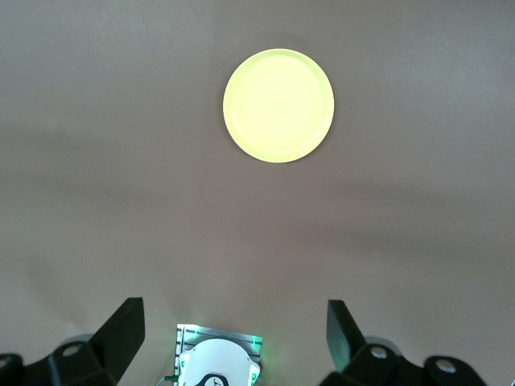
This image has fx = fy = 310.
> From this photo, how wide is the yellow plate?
0.186 m
